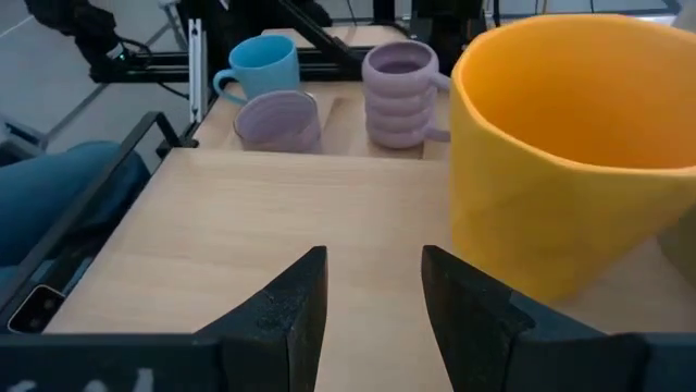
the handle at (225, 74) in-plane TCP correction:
Left by 173 mm / up by 45 mm.
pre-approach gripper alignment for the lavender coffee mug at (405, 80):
Right by 51 mm / up by 42 mm.
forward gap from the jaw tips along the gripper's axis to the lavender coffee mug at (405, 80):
296 mm.
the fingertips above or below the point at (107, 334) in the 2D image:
Above.
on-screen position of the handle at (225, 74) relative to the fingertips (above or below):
Above.
